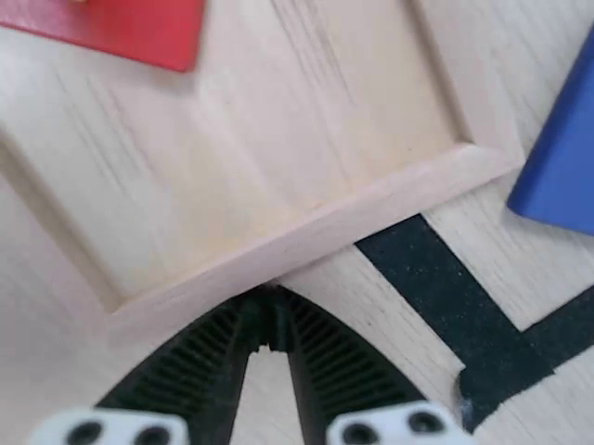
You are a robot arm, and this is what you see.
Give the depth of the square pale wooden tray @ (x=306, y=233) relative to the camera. 0.110 m.
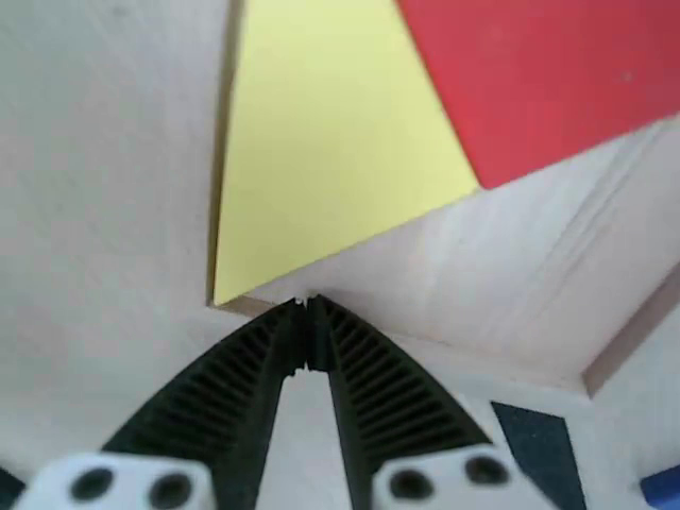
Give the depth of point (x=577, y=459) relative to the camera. 0.156 m.
